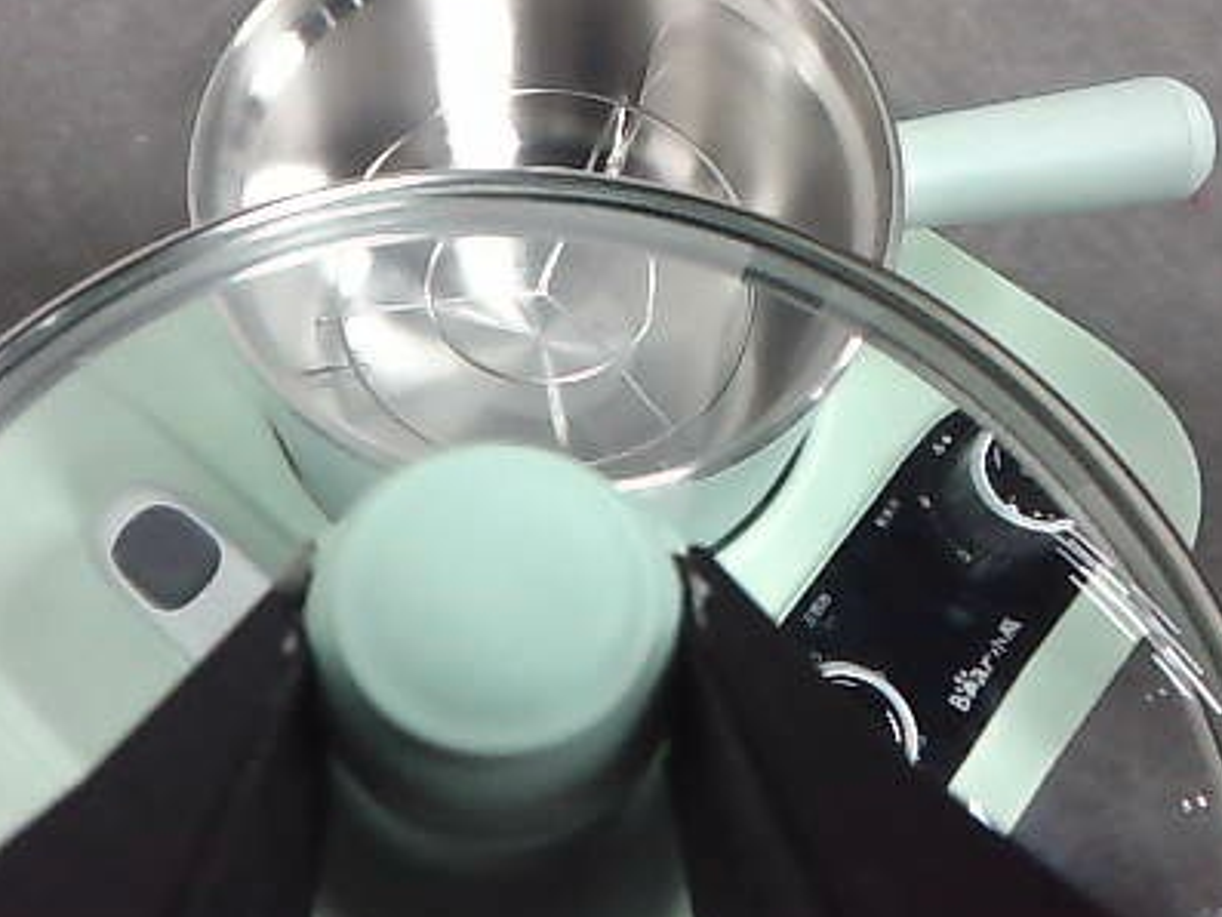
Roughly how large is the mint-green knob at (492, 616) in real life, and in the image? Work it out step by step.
Actual size ≈ 3.0 cm
Edge pixels: (444, 833), (529, 451)
Size in the image = √((529 − 444)² + (833 − 451)²) = 391 px
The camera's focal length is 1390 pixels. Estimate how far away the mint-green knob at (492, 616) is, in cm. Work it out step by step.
Distance from the camera = focal length × actual size / size in the image = 1390 × 3.0 / 391 = 10.7 cm
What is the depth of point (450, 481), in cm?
11.4
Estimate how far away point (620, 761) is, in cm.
10.5
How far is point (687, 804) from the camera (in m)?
0.108
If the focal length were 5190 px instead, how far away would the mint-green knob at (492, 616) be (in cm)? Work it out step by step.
Distance from the camera = focal length × actual size / size in the image = 5190 × 3.0 / 391 = 39.8 cm
